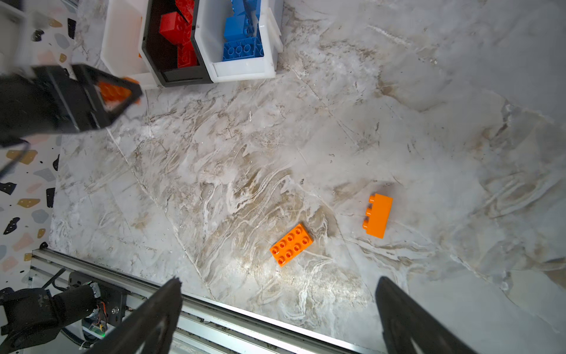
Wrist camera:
The small orange plastic brick located at 293,244 lies at roughly 294 millimeters from the camera.
Depth aside, aligning with the white bin located at 209,12 needs a move of 105 millimeters left and 161 millimeters up.
The in-plane displacement between the gripper axis and the red lego located at 174,25 amounts to 183 millimeters left and 153 millimeters up.
